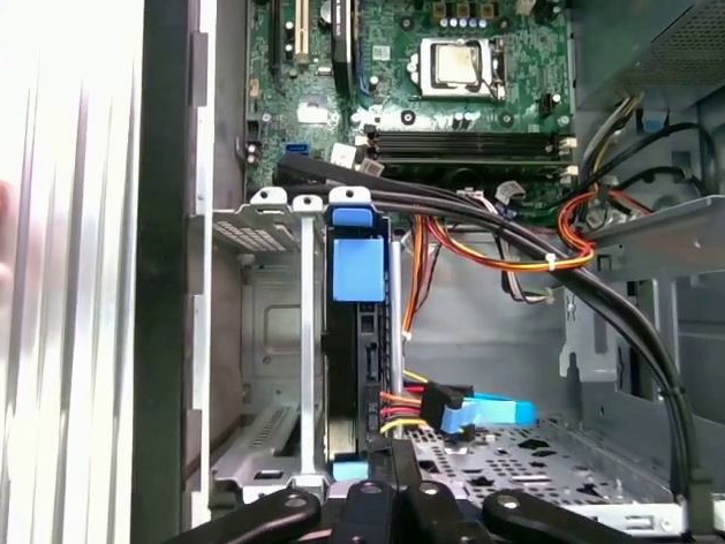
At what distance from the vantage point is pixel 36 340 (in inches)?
13.41

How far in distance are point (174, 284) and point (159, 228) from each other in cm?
2.2

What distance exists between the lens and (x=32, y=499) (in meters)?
0.33

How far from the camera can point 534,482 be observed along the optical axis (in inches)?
8.98

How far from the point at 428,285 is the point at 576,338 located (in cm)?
10.9

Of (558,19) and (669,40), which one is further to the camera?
(558,19)

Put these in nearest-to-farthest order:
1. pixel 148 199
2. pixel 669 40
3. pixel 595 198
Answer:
pixel 148 199, pixel 669 40, pixel 595 198

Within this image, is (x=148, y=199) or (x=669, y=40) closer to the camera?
(x=148, y=199)

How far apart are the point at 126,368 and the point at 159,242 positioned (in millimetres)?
212

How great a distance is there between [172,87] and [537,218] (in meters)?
0.26

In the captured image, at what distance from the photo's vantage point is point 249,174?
334 millimetres

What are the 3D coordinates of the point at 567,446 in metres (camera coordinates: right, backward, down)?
(0.128, -0.279, 0.109)

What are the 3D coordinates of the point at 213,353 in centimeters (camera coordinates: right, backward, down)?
(-8.5, -26.0, 4.6)

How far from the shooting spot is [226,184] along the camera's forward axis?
11.48 inches

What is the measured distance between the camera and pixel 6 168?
35.1cm

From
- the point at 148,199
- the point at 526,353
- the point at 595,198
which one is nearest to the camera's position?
the point at 148,199

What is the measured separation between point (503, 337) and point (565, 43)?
0.23m

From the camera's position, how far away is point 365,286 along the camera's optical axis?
7.48 inches

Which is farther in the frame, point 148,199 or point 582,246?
point 582,246

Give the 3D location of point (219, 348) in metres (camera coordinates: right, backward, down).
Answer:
(-0.085, -0.272, 0.046)

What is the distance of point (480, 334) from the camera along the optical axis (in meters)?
0.34

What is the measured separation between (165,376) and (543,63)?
341 mm

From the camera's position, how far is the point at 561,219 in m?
0.31
